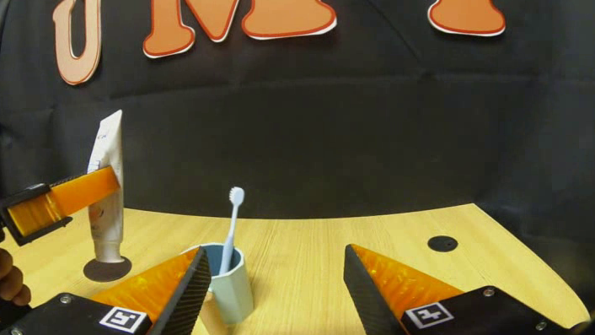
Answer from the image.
[request] Assess if pixel x=167, y=305 is at a larger distance from the camera than pixel x=105, y=93. Reply YES or NO.
[reply] NO.
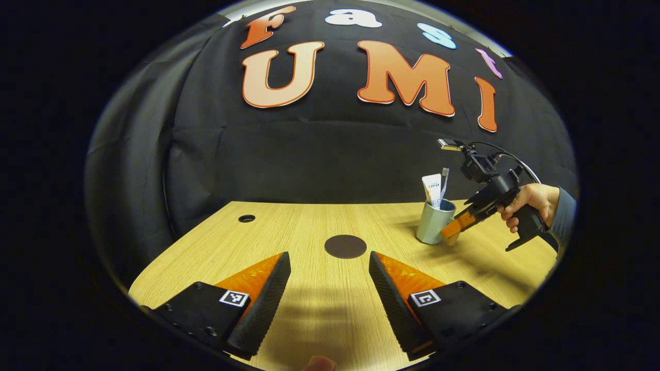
[request] Assess if pixel x=439, y=194 is at a larger distance from the camera than pixel x=418, y=81. Reply YES or NO.
[reply] NO.
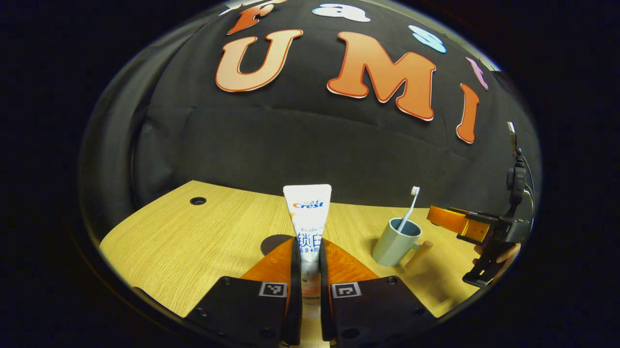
[request] Assess if pixel x=379, y=148 is at a larger distance from the camera than pixel x=318, y=195. Reply YES or NO.
[reply] YES.
